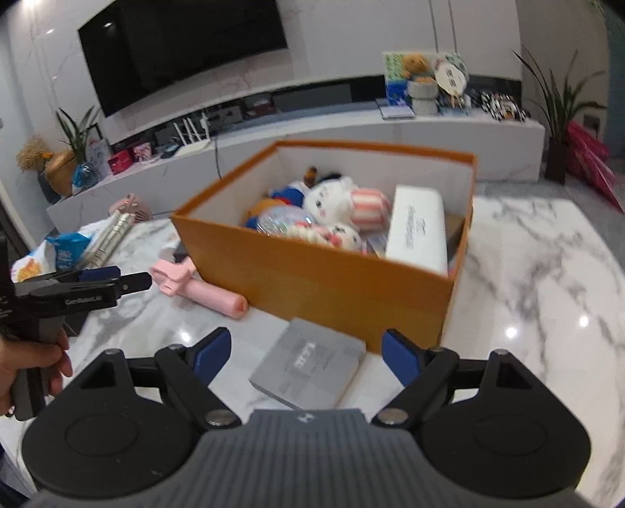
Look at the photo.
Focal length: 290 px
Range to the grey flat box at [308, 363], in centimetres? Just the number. 24.5
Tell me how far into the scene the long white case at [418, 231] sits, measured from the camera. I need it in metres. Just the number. 0.258
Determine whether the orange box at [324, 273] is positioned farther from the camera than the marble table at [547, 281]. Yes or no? no
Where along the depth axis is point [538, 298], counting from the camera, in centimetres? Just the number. 25.1
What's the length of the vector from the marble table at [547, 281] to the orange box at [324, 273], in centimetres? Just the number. 27.7
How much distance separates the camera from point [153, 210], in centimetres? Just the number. 157.9
